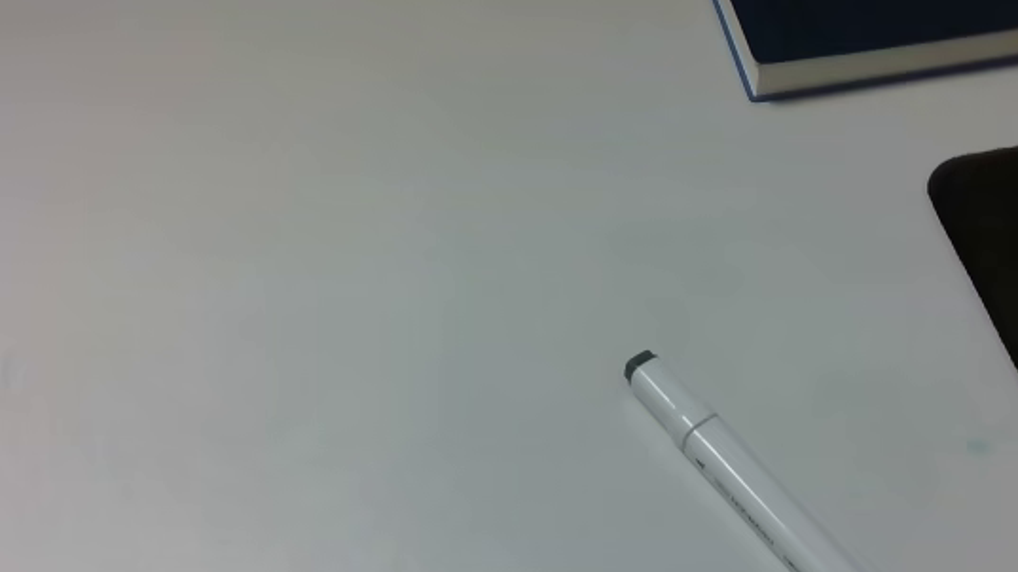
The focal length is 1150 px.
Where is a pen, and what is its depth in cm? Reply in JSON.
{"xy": [793, 533], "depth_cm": 38.9}
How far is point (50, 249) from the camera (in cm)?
46.2
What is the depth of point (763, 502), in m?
0.395
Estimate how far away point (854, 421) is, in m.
0.416
